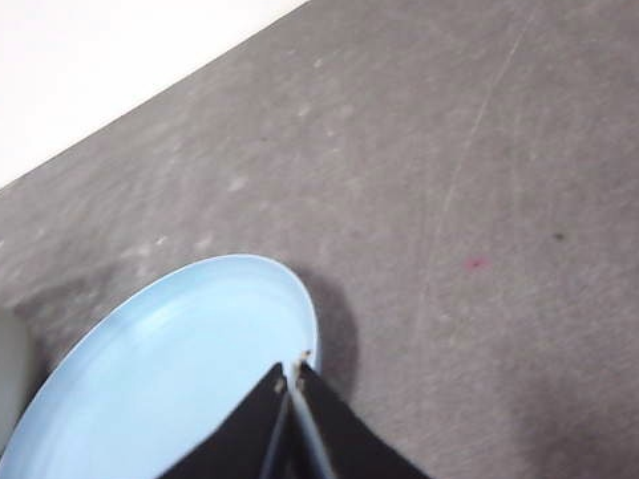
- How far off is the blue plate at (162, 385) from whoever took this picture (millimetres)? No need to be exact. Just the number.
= 333
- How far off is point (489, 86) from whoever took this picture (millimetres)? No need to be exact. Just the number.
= 382
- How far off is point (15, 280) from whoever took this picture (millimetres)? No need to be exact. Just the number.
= 574
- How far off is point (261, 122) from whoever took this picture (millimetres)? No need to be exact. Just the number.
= 533
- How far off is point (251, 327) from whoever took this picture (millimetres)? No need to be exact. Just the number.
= 327
